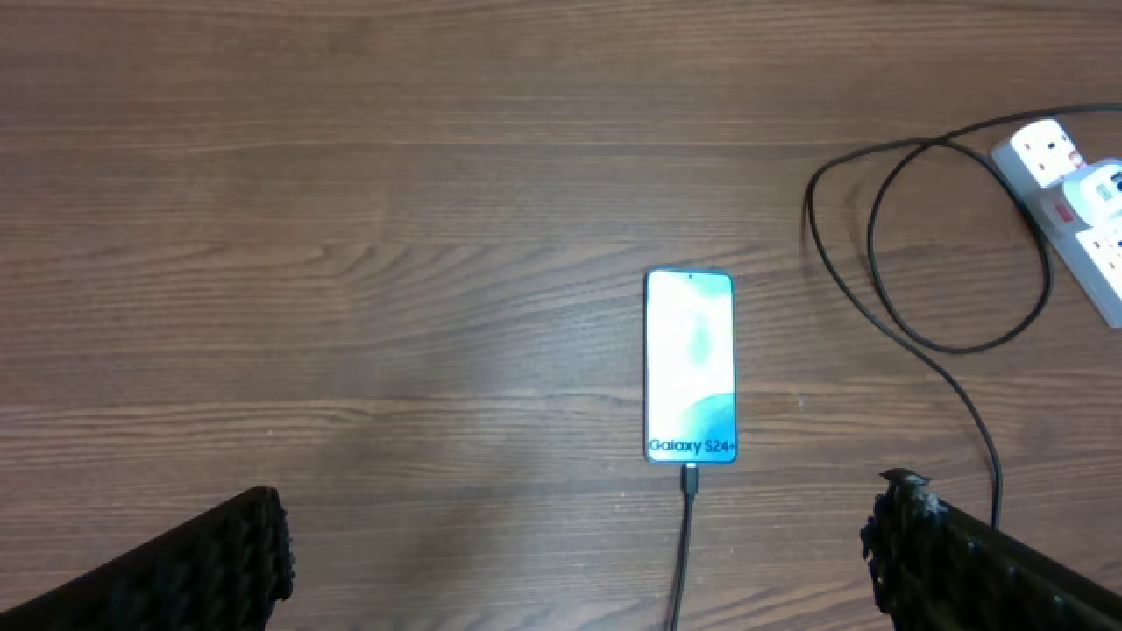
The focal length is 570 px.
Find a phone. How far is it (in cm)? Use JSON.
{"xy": [691, 297], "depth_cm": 47.4}
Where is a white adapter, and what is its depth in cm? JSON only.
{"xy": [1070, 190], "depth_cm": 48.9}
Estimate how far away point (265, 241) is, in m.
0.447
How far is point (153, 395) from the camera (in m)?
0.417
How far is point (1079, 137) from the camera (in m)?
0.566
